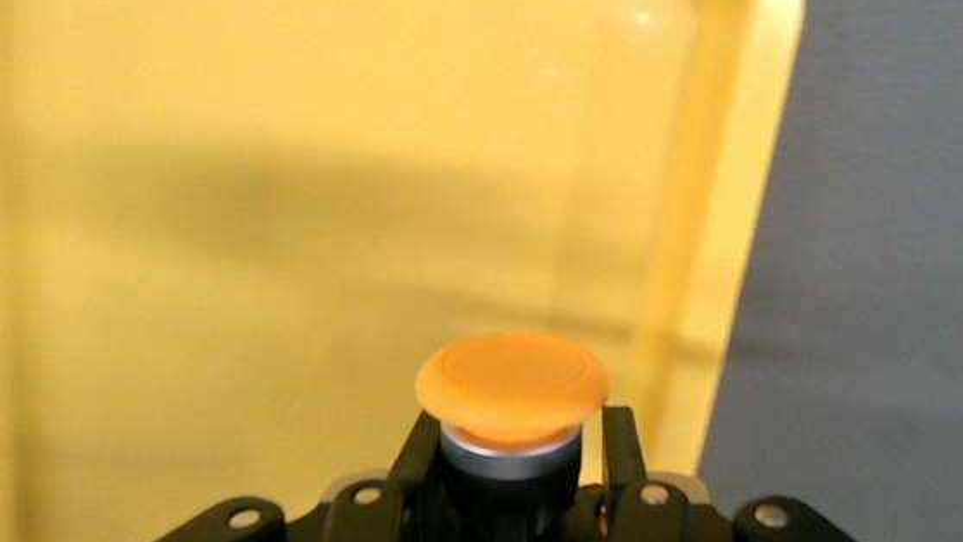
Question: What's the orange-capped button's width? No need to be exact.
Answer: I'd estimate 0.04 metres.

Question: the orange-capped button vs the yellow tray, which is further away
Answer: The yellow tray is deeper.

Question: What distance is there between the orange-capped button @ (511, 390) and the yellow tray @ (373, 85)? No need to be exact.
Answer: Around 0.12 metres.

